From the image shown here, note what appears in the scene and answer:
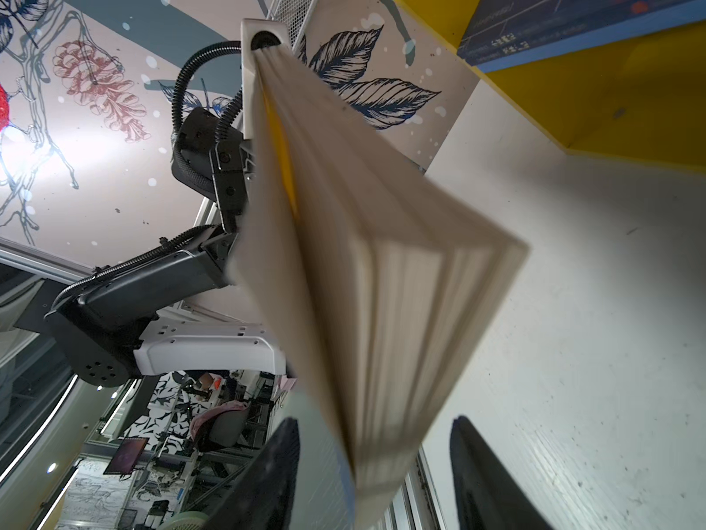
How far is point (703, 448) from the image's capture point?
0.148 metres

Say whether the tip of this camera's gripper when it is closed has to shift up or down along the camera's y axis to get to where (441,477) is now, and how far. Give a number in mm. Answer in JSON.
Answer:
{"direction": "down", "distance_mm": 152}

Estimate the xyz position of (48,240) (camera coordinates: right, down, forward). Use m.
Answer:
(-0.649, -0.049, 0.688)

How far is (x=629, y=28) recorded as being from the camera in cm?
12.5

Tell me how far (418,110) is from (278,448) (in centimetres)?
68.0

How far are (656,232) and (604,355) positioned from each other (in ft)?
0.304

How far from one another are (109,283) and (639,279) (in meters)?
0.516

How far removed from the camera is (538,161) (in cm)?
33.5

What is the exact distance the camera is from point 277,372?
1.434ft

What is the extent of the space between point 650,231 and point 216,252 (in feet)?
1.298

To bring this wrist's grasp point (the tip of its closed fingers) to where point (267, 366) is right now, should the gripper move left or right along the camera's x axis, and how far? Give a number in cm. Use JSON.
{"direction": "left", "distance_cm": 12.6}

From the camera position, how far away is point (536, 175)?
1.082 ft

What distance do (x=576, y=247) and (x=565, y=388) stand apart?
0.380 feet

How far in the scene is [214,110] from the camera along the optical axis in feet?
2.001

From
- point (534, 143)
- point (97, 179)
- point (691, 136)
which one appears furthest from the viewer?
point (97, 179)

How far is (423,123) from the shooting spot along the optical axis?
25.40 inches

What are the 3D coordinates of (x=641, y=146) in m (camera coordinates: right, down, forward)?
(0.235, -0.090, 0.223)

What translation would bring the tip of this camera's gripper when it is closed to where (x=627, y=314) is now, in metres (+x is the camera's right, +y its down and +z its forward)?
(0.192, -0.016, 0.106)

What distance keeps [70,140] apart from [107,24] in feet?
0.709

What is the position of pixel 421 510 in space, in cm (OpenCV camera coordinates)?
(7.2, 23.6, 30.5)

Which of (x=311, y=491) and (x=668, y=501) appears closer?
(x=668, y=501)

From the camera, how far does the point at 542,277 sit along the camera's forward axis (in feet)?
0.904

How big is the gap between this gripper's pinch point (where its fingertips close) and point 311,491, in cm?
55.0

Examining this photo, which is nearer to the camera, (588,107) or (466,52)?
(466,52)

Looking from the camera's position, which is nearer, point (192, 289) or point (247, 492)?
point (247, 492)

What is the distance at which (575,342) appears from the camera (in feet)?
0.745

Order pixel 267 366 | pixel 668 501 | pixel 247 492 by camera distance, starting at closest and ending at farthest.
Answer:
pixel 247 492 → pixel 668 501 → pixel 267 366
